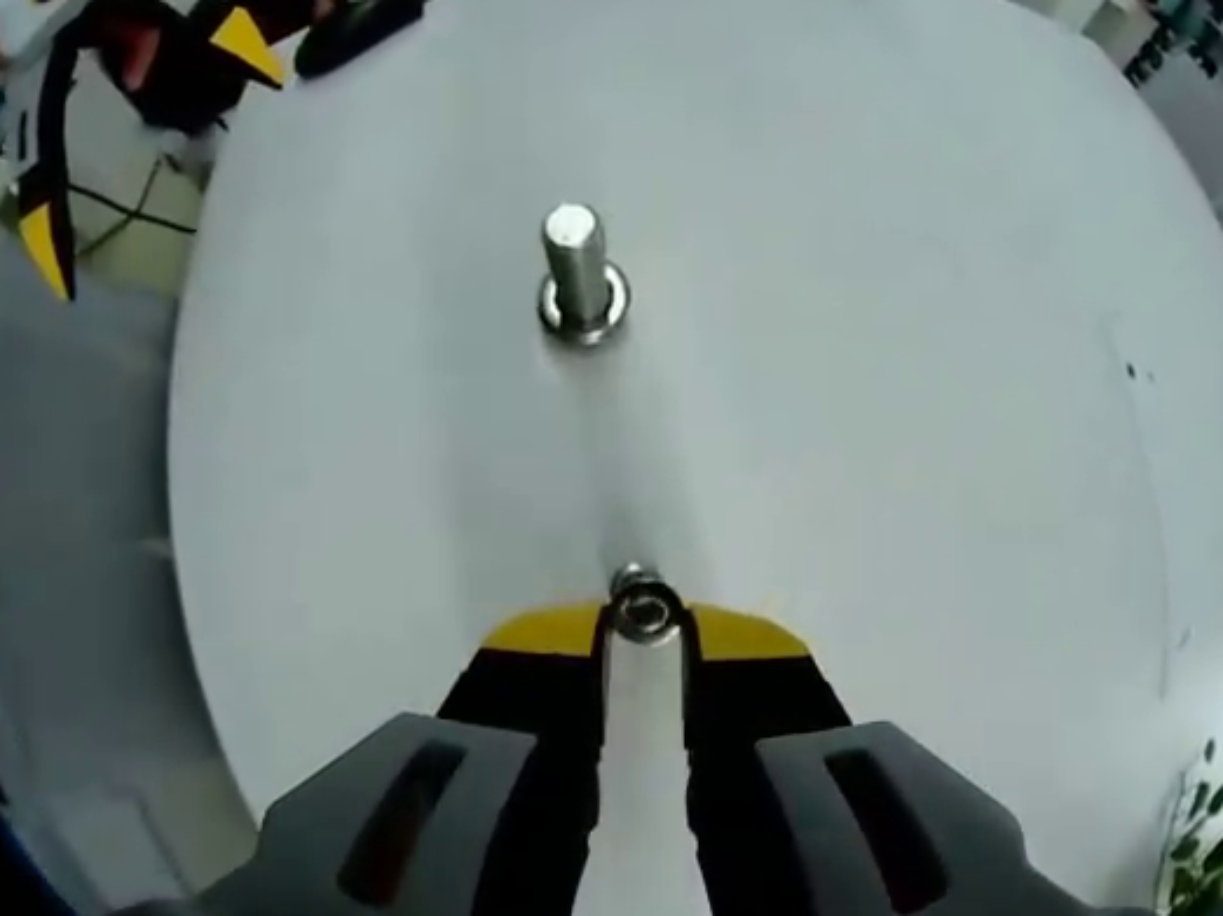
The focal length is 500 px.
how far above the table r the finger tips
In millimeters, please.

49

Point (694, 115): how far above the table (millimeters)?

0

